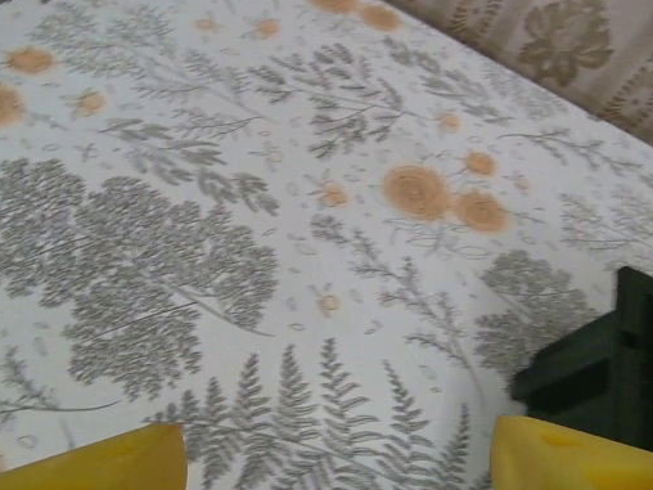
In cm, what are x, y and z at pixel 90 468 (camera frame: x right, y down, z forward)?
(-3.5, 3.3, 7.3)

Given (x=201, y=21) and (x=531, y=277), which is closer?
(x=531, y=277)

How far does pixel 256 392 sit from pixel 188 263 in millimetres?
72

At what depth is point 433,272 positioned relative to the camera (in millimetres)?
275

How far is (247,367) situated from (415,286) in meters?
0.099

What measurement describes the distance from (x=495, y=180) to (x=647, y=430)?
0.533ft

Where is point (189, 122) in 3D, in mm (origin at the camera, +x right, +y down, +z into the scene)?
(-79, -70, 290)

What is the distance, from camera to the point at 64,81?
0.286 metres

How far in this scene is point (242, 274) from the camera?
0.249 meters

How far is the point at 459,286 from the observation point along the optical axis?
0.897 feet

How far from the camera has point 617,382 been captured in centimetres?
17.3

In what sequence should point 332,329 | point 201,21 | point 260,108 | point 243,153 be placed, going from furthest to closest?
point 201,21 > point 260,108 > point 243,153 > point 332,329

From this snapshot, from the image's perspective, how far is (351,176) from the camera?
29.6 cm

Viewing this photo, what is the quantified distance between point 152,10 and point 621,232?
0.338m

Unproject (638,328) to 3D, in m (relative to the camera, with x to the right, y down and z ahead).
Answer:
(0.117, 0.031, 0.185)

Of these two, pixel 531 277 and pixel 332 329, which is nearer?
pixel 332 329

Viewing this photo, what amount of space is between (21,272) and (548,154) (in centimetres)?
32.2

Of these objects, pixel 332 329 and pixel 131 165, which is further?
pixel 131 165

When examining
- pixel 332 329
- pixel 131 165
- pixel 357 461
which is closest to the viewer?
pixel 357 461

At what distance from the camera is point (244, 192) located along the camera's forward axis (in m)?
0.275

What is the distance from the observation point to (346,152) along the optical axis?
0.305 meters

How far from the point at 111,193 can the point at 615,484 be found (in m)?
0.248

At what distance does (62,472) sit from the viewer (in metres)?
0.072
